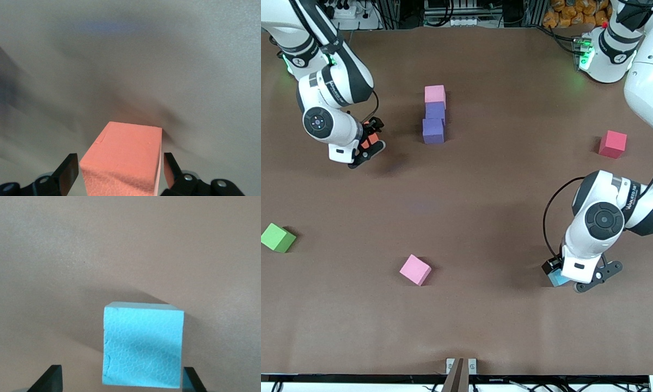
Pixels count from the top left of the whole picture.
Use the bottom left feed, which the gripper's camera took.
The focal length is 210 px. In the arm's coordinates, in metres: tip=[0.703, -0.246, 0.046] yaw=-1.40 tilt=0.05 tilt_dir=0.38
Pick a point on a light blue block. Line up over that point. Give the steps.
Light blue block: pixel (144, 346)
Spot straight below the gripper: (122, 377)
Error right in the picture ≈ 0.017 m
Error up in the picture ≈ 0.029 m
Picture right, in the arm's axes = (cos(yaw), sin(yaw)) = (cos(-1.40), sin(-1.40)) = (0.170, -0.985)
Picture up, in the arm's axes = (-sin(yaw), cos(yaw)) = (0.985, 0.170)
Move = error right × picture right + error up × picture up = 0.017 × (0.170, -0.985) + 0.029 × (0.985, 0.170) = (0.031, -0.012) m
Goal = tip + move = (0.703, -0.246) + (0.031, -0.012) = (0.734, -0.258) m
Length of the move = √(0.031² + (-0.012)²) = 0.033 m
Already lined up (within 0.02 m)? 0.033 ≥ 0.02, so no
